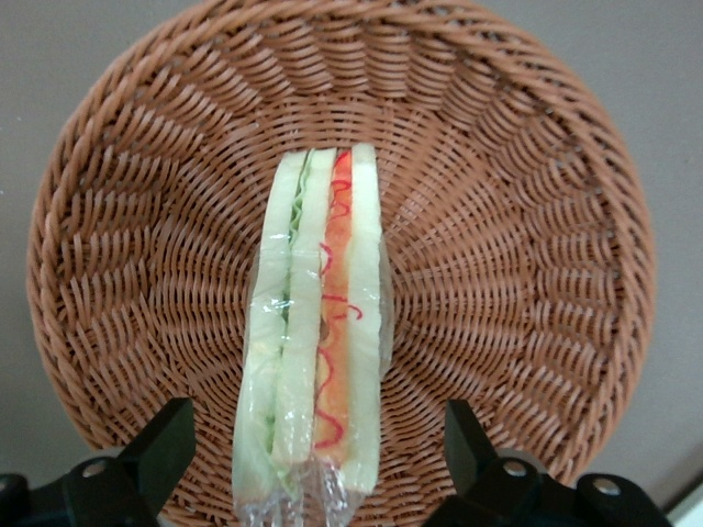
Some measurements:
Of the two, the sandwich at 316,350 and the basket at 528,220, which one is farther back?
basket

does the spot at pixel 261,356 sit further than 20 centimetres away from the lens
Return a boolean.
False

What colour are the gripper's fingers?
The gripper's fingers are black.

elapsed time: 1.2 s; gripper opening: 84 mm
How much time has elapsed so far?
So far, 1.2 s has elapsed.

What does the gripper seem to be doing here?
Picking or placing a wrapped sandwich

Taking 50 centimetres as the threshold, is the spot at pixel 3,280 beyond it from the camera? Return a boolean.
False

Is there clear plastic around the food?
Yes, the food is wrapped in clear plastic.

